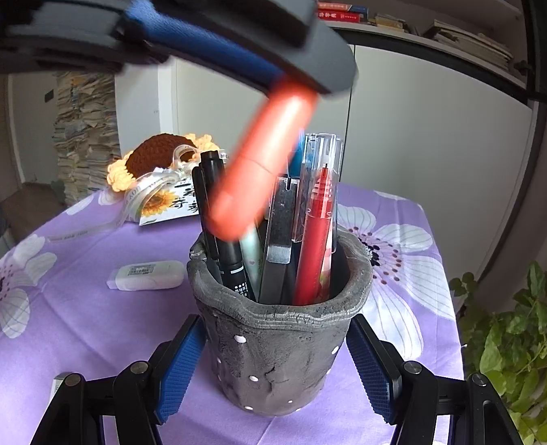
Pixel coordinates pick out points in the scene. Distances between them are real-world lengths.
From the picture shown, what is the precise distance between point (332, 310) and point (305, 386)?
53mm

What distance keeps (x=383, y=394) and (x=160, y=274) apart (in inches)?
7.42

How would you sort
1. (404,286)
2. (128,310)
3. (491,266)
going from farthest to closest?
(491,266) > (404,286) > (128,310)

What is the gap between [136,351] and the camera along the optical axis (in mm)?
144

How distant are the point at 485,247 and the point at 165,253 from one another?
818mm

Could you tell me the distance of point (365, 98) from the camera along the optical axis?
0.531 meters

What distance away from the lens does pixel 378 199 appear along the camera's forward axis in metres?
0.394

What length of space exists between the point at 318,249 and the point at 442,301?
7.55 inches

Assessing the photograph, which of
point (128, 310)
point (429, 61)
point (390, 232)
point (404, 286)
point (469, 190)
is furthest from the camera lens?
point (469, 190)

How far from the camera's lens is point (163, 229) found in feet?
0.943

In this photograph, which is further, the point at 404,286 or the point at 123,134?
the point at 123,134

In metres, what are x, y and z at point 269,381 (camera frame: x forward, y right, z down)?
(0.086, -0.002, 0.063)

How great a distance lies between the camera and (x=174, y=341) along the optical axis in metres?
0.085

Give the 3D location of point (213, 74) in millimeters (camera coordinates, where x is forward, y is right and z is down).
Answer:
(618, -172, -430)

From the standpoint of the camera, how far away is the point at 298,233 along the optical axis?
0.316 feet

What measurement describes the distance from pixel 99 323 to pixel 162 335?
0.063 m

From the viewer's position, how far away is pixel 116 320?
0.541ft

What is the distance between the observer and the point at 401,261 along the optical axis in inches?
9.83

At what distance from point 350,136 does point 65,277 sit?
635 mm

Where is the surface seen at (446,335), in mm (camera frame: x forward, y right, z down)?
(159, 148, 92)

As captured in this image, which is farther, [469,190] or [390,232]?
[469,190]

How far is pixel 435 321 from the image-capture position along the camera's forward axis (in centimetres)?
17.5
